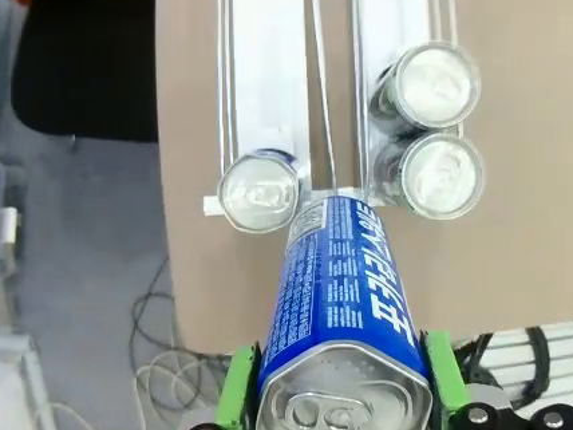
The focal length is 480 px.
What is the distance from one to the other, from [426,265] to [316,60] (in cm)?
21.8

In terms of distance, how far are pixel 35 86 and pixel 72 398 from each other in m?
1.037

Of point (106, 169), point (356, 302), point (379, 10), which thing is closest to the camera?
point (356, 302)

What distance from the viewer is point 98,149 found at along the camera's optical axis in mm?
1368

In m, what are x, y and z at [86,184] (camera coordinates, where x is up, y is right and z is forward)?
(0.095, -0.606, 1.381)

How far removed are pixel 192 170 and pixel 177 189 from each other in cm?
2.3

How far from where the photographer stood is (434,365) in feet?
0.397

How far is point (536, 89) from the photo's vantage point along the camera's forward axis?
418 mm

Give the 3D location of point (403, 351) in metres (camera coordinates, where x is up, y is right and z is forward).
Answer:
(-0.035, 0.030, 0.119)

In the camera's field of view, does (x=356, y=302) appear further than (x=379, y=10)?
No

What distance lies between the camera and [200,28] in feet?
1.407

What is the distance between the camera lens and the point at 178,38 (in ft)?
1.415

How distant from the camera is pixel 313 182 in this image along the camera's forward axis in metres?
0.437

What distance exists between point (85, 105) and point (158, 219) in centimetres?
50.1

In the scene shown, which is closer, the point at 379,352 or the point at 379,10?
the point at 379,352

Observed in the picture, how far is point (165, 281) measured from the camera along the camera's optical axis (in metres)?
1.394

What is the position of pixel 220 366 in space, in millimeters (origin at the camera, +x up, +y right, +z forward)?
(-455, -206, 1411)

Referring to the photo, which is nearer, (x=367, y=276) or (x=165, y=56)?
(x=367, y=276)

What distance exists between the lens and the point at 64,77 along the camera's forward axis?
0.935 m

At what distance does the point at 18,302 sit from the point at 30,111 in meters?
0.775

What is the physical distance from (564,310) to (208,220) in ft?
1.229

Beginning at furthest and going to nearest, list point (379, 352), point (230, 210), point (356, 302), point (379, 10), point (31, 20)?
point (31, 20), point (379, 10), point (230, 210), point (356, 302), point (379, 352)

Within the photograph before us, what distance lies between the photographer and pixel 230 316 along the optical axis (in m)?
0.458
